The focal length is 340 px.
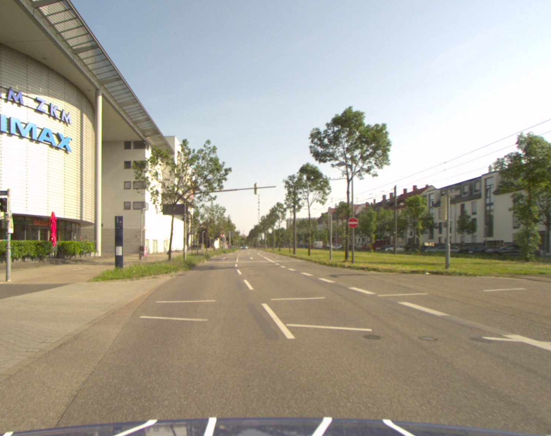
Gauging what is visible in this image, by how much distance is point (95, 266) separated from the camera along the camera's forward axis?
20.6m

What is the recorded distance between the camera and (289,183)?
3644cm

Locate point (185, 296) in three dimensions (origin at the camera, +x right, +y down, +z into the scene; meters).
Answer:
(-2.90, 2.48, 10.26)

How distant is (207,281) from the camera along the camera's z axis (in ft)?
47.7

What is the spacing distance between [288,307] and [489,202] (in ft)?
201

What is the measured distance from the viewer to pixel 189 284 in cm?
1362

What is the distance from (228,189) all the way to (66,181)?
639 inches

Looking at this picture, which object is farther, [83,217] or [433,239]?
[433,239]

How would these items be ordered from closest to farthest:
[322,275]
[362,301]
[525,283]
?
1. [362,301]
2. [525,283]
3. [322,275]

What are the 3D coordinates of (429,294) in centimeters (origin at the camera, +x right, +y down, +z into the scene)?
(542, 285, 1351)

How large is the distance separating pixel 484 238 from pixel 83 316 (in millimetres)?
65777

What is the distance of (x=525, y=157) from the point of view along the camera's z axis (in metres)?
24.9

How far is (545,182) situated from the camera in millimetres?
24171

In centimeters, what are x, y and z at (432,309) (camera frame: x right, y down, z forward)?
(429, 263, 1049)

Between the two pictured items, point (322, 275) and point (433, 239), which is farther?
point (433, 239)

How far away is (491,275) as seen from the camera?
22540 millimetres

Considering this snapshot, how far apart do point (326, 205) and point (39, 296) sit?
31557mm

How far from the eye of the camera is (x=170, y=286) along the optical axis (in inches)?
504

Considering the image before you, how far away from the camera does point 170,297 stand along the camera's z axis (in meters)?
10.1

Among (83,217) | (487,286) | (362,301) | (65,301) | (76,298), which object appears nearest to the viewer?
(65,301)

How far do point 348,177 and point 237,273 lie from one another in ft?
32.8

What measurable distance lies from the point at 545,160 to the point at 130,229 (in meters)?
42.6

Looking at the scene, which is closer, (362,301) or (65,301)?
(65,301)
